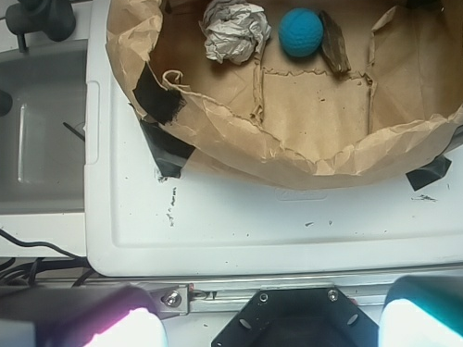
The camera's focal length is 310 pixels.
Q: In a per-half count of items, which half's total, left or right, does the white plastic lid not add to?
(A) left (B) right
A: A
Q: Which side of the white plastic lid needs a block so the paper wad can't slide sideways into it, left or right, from the camera's view?
(A) right (B) left
A: B
Q: Sweeping the gripper from the image's right edge toward its left edge, which object does it meet first, the paper wad or the wood chip at [333, 49]?
(A) the paper wad (B) the wood chip
A: B
Q: Sliding a ruler held flat across the picture from its top edge downward, which of the white plastic lid or the wood chip at [333, 49] does the ruler reach first?
(A) the white plastic lid (B) the wood chip
A: B
Q: Scanning the photo bottom row first and moving up, which gets encountered earlier, the white plastic lid or the paper wad?
(A) the white plastic lid (B) the paper wad
A: A
